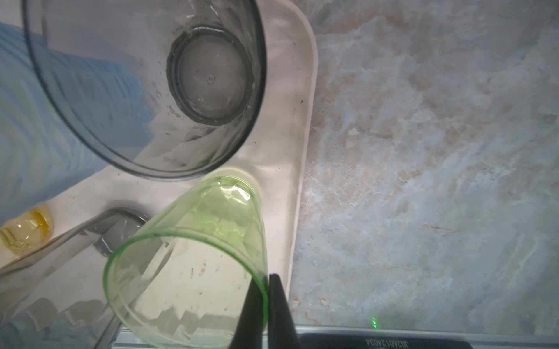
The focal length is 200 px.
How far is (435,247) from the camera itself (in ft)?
0.60

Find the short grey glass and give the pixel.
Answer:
(151, 91)

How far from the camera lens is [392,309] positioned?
0.699 ft

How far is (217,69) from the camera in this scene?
5.11 inches

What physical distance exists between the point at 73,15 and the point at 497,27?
0.22 metres

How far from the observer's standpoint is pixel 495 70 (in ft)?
0.44

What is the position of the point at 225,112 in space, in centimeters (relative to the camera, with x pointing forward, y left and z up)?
(13.7, 3.0, 4.1)

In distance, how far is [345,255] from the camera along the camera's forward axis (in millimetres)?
188

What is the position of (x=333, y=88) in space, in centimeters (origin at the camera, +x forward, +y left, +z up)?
(13.8, -4.6, 5.7)

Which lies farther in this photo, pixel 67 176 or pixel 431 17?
pixel 431 17

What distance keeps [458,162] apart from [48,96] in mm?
242

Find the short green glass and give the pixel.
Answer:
(193,256)

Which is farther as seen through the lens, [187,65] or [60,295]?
[187,65]

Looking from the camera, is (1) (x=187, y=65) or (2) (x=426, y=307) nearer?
(1) (x=187, y=65)

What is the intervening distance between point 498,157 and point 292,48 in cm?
17.9

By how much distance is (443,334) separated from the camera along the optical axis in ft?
0.74

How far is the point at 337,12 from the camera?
12.3 cm

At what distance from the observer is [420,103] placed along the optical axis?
0.462 ft

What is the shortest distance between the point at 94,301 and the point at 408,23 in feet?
0.79
